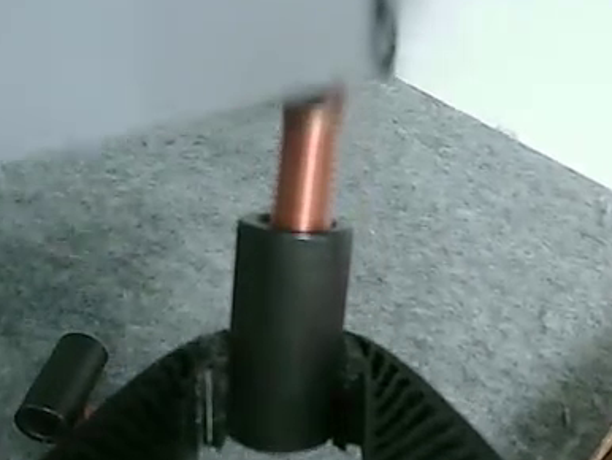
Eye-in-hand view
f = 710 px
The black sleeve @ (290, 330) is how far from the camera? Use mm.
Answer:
115 mm
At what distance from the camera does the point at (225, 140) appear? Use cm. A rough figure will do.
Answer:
40 cm
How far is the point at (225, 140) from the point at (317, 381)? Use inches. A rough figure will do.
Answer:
11 in
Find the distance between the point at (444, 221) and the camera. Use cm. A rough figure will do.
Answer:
38 cm
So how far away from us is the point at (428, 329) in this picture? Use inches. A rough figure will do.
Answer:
12 in
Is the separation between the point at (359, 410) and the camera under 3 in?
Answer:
no
